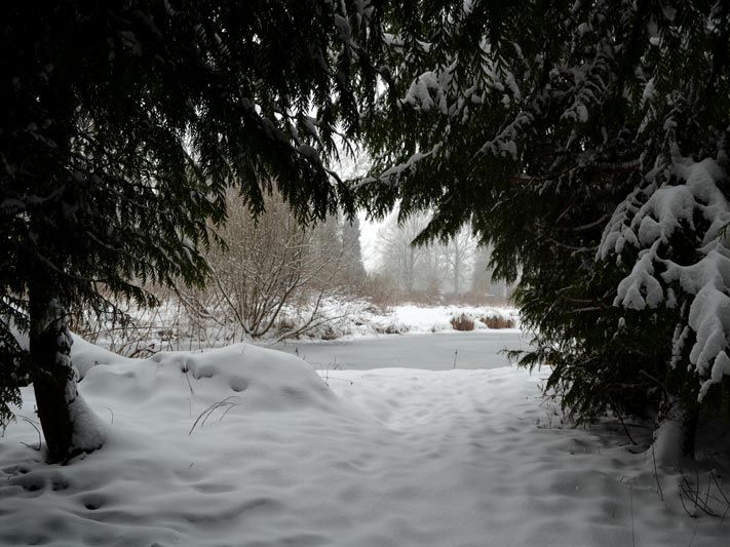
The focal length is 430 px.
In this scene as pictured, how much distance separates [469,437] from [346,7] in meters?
3.03

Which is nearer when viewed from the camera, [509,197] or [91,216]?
[91,216]

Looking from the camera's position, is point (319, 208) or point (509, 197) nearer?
point (319, 208)

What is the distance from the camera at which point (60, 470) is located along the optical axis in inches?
90.2

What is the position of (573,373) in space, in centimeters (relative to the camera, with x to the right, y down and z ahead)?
(149, 71, 302)

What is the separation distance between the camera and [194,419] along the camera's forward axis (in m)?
3.22

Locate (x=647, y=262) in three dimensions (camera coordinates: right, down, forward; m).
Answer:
(1.19, -0.05, 1.77)

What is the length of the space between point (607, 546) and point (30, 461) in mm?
2979

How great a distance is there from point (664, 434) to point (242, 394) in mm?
3082

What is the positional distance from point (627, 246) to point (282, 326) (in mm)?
9180

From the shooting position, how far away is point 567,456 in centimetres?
289

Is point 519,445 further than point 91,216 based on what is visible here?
Yes

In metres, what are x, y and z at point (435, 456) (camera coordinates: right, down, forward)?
(0.49, 1.26, 2.94)

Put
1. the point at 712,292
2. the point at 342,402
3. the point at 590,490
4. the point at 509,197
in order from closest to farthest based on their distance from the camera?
the point at 712,292, the point at 590,490, the point at 509,197, the point at 342,402

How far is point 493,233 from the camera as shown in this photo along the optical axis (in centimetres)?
337

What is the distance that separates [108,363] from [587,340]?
3823 mm

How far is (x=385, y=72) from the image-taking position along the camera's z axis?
5.67ft

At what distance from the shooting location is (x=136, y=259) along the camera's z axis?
7.21 feet

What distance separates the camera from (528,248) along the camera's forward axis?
3.29m

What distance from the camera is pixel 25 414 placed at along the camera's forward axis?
10.4 feet

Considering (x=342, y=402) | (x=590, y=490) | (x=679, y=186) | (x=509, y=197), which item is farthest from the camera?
(x=342, y=402)

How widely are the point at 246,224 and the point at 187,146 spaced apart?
6.52 meters

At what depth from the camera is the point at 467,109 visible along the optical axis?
229 cm
